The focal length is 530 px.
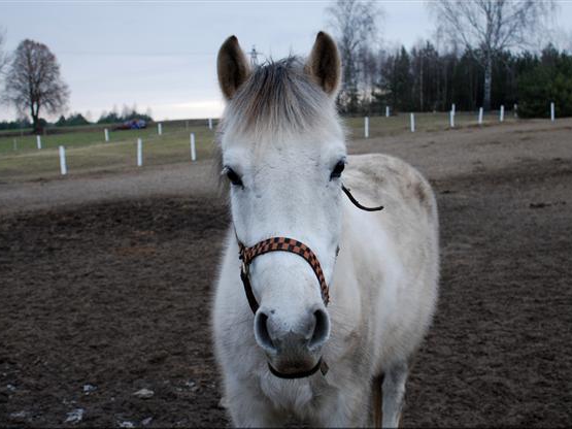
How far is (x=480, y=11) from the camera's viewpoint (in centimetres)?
964

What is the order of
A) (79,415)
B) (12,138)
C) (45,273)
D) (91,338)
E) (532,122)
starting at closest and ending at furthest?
(79,415), (91,338), (45,273), (12,138), (532,122)

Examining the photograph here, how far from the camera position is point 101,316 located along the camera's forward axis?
18.5 feet

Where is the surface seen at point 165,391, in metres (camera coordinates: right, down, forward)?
(-0.93, 1.37, 4.10)

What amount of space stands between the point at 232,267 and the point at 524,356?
306cm

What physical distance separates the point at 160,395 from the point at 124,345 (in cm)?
103

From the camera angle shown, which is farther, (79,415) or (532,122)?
(532,122)

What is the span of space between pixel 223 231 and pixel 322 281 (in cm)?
751

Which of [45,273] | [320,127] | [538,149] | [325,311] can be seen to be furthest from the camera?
[538,149]

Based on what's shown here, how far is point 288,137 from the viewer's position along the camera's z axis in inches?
74.7

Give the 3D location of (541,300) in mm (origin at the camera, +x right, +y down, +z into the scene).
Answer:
(2678, 902, 5517)

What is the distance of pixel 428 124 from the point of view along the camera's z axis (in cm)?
3108

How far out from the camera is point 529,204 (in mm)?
10226

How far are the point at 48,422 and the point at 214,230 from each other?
571cm

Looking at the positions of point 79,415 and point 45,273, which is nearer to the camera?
point 79,415

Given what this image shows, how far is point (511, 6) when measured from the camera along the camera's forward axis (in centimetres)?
805

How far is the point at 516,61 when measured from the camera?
4044cm

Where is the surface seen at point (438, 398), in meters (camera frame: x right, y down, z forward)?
(1.12, 1.35, 3.86)

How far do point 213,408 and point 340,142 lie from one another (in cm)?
263

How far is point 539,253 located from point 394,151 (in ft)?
41.9

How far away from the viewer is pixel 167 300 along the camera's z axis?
602cm

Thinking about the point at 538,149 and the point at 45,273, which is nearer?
the point at 45,273

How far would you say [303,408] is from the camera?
2355 millimetres
